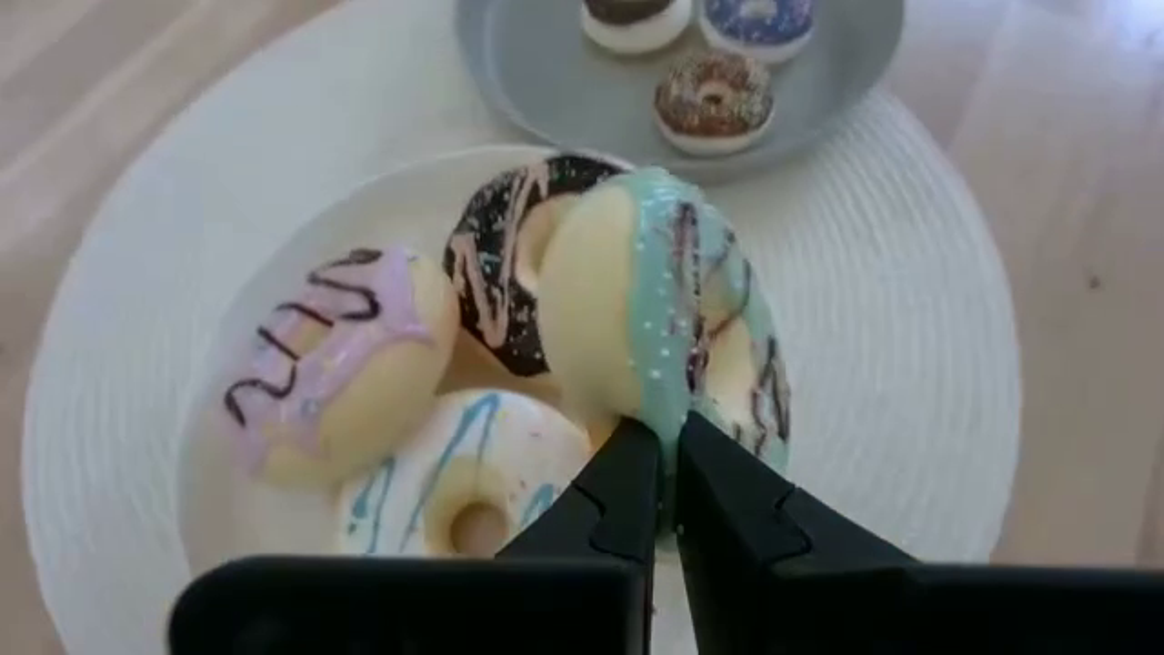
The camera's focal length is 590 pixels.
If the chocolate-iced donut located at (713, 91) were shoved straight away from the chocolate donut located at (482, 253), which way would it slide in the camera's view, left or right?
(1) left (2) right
2
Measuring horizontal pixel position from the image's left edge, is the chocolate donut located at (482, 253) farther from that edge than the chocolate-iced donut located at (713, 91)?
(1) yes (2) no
2
